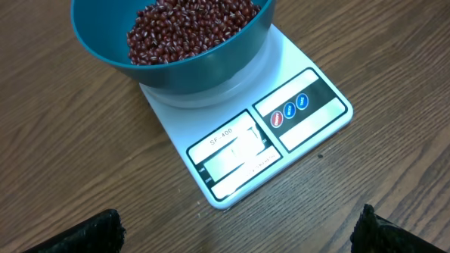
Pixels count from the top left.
From the wrist cam's point of view, where is the teal bowl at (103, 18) relative to the gripper's aim, horizontally and vertically in cm? -> 12.4 cm left and 7.2 cm up.
What is the remaining forward travel for the fingers to reach the scale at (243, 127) in cm? -> 13.3 cm.
How much further along its pointing direction must the tool tip go to reach the level of the teal bowl in cm? -> 17.0 cm.
Gripper pointing at the scale with under 4 cm of offset from its axis? -> Yes.
